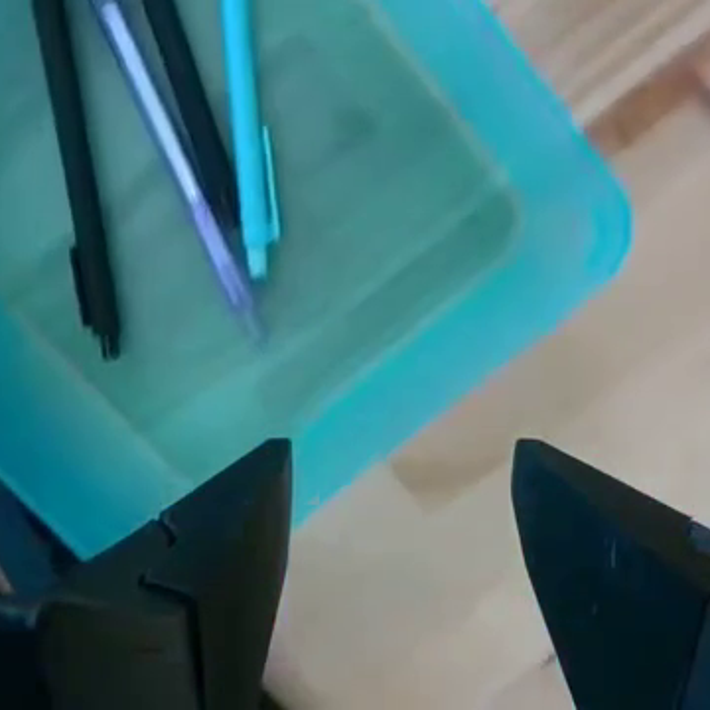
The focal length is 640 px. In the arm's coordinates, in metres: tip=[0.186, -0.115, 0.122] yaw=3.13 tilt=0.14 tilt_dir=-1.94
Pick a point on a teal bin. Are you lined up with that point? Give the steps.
Teal bin: at (454, 206)
Where the gripper would land: (364, 332)
Gap right in the picture ≈ 0.032 m
Gap up in the picture ≈ 0.047 m
Picture right, in the arm's axes = (cos(yaw), sin(yaw)) = (cos(3.13), sin(3.13)) = (-1.000, 0.012)
Picture up, in the arm's axes = (-sin(yaw), cos(yaw)) = (-0.012, -1.000)
Move = gap right × picture right + gap up × picture up = 0.032 × (-1.000, 0.012) + 0.047 × (-0.012, -1.000) = (-0.033, -0.047) m
Target = tip + move = (0.186, -0.115) + (-0.033, -0.047) = (0.153, -0.162) m
Length of the move = √((-0.033)² + (-0.047)²) = 0.057 m
Lined up (within 0.02 m)? 0.057 ≥ 0.02, so no
